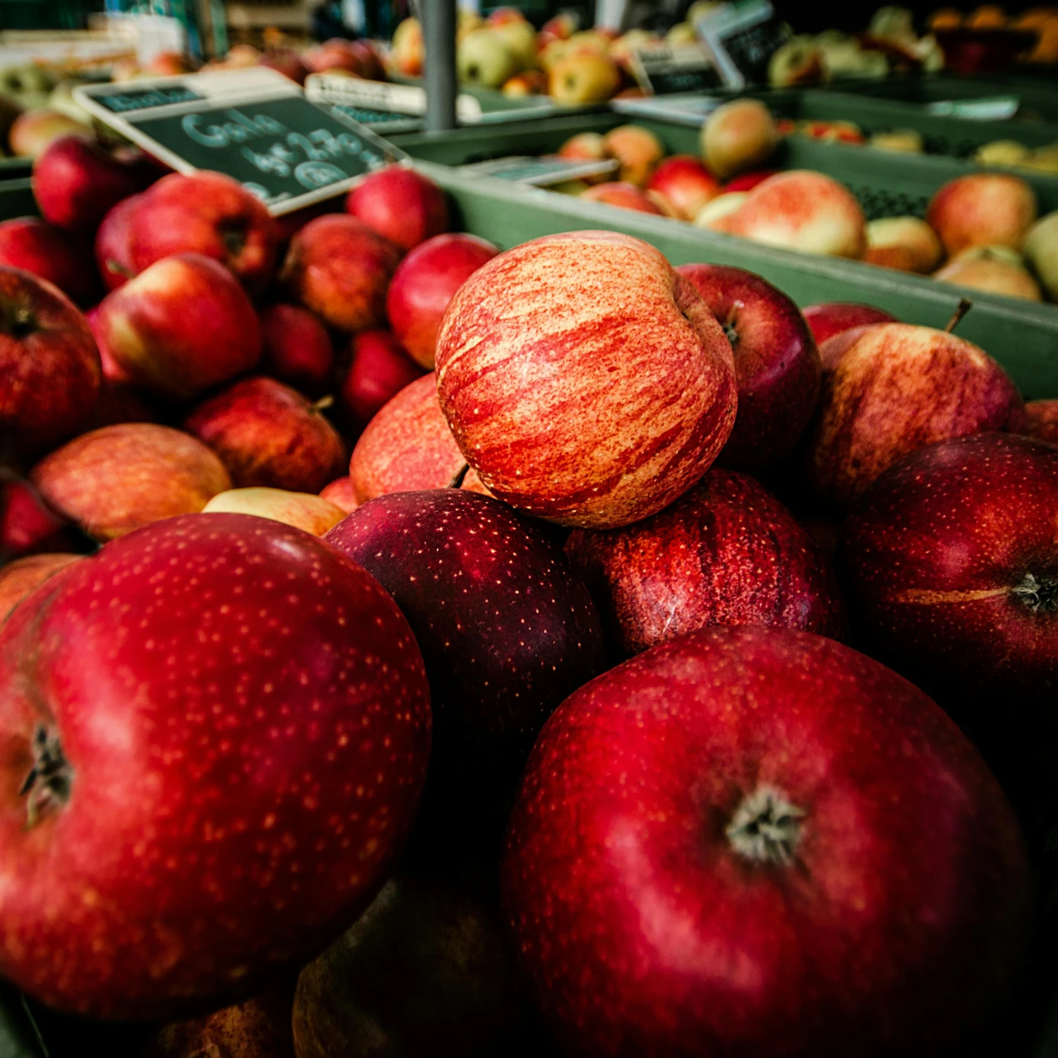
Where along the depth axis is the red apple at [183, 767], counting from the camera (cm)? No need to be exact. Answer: ~15 cm
